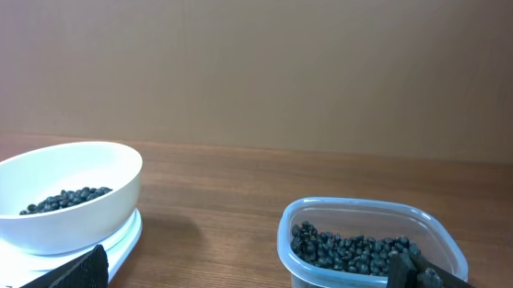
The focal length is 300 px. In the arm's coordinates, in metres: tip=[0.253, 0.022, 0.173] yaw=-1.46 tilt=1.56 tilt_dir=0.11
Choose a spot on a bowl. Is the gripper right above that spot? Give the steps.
Bowl: at (73, 166)
Spot straight below the gripper: below the picture
Error right in the picture ≈ -0.240 m
Error up in the picture ≈ 0.276 m
Picture right, in the arm's axes = (cos(yaw), sin(yaw)) = (cos(-1.46), sin(-1.46)) = (0.111, -0.994)
Picture up, in the arm's axes = (-sin(yaw), cos(yaw)) = (0.994, 0.111)
Move = error right × picture right + error up × picture up = -0.240 × (0.111, -0.994) + 0.276 × (0.994, 0.111) = (0.248, 0.269) m
New position = tip + move = (0.253, 0.022) + (0.248, 0.269) = (0.501, 0.291) m
Distance to move = √(0.248² + 0.269²) = 0.366 m
Lined up (within 0.02 m)? 0.366 ≥ 0.02, so no
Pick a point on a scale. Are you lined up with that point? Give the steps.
Scale: at (5, 268)
Spot straight below the gripper: below the picture
Error right in the picture ≈ -0.250 m
Error up in the picture ≈ 0.149 m
Picture right, in the arm's axes = (cos(yaw), sin(yaw)) = (cos(-1.46), sin(-1.46)) = (0.111, -0.994)
Picture up, in the arm's axes = (-sin(yaw), cos(yaw)) = (0.994, 0.111)
Move = error right × picture right + error up × picture up = -0.250 × (0.111, -0.994) + 0.149 × (0.994, 0.111) = (0.120, 0.265) m
New position = tip + move = (0.253, 0.022) + (0.120, 0.265) = (0.373, 0.287) m
Distance to move = √(0.120² + 0.265²) = 0.291 m
Lined up (within 0.02 m)? 0.291 ≥ 0.02, so no
